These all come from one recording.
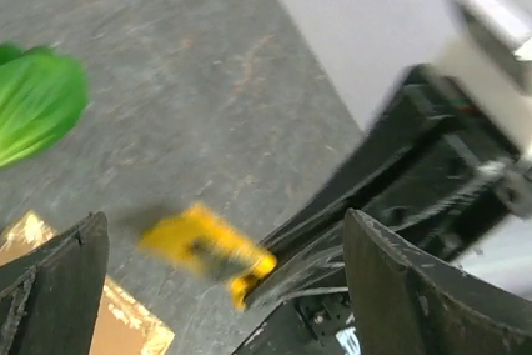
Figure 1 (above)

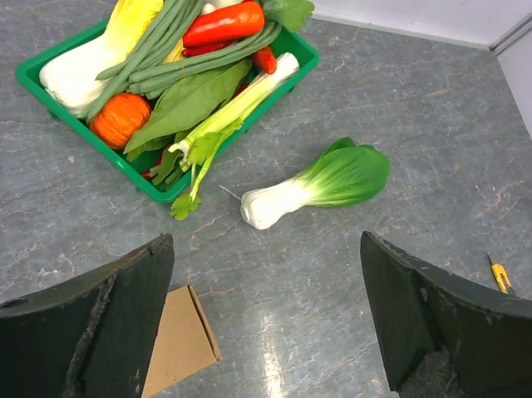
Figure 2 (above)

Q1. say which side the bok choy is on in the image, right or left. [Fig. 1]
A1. left

